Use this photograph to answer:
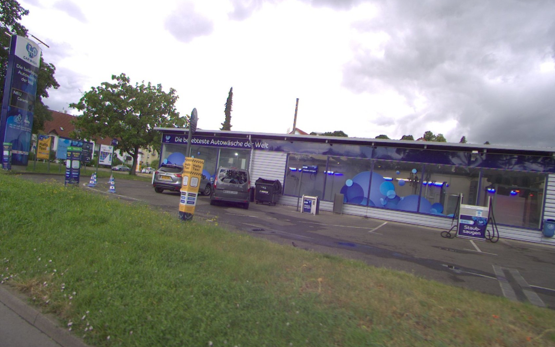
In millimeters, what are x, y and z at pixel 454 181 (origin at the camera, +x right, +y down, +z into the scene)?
(10894, 500, 19915)

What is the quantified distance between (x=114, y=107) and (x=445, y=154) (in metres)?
34.0

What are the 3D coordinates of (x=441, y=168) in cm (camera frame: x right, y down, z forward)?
(1012, -27, 2005)

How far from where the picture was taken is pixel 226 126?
51.5 m

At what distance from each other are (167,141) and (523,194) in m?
21.8

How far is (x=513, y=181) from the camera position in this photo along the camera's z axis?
55.4 ft

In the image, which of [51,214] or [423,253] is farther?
[423,253]

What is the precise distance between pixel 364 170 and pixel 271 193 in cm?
579

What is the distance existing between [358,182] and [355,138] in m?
2.28

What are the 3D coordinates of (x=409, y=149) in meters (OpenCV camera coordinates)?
(6.75, -1.18, 16.62)

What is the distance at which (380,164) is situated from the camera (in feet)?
64.9

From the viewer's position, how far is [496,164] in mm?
14971

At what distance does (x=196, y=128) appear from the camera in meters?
7.87

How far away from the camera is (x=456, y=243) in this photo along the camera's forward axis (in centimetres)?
1186

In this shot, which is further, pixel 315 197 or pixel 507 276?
pixel 315 197

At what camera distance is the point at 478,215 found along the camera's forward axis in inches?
524

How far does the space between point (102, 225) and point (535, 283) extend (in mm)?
8726

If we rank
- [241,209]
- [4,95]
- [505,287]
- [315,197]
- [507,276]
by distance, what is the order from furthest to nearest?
1. [4,95]
2. [315,197]
3. [241,209]
4. [507,276]
5. [505,287]

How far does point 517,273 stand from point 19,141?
2378 cm

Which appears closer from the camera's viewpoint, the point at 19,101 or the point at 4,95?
the point at 19,101

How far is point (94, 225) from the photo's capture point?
573 cm

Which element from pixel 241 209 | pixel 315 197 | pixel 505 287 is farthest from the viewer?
pixel 315 197

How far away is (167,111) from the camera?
3623 centimetres
